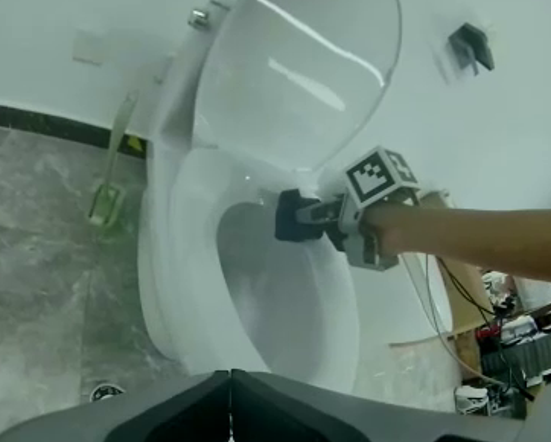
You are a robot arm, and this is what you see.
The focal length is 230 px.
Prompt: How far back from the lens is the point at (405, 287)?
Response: 78.3 cm

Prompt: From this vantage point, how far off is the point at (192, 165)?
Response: 30.5 cm

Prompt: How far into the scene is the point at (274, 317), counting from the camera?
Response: 44.5 cm

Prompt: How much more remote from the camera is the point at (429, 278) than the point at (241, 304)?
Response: 28.1 cm

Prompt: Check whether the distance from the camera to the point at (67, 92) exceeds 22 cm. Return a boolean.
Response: true

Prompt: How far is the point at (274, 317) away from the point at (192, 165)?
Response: 33.0 cm

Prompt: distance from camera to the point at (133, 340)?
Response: 44.9 cm

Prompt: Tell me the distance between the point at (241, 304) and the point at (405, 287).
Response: 62.0 cm

